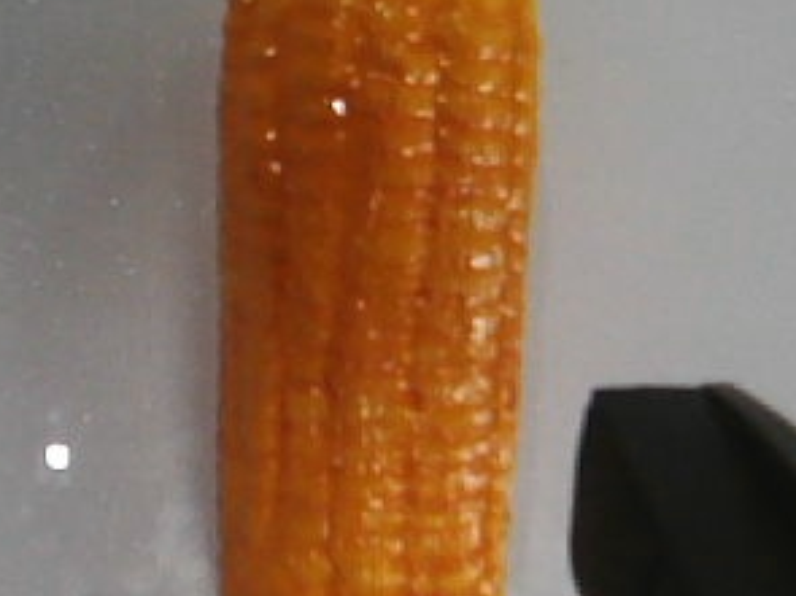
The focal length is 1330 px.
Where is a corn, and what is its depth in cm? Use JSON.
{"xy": [381, 33], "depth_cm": 16.4}
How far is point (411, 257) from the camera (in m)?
0.165
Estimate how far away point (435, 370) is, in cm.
16.6
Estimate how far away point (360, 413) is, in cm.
16.6
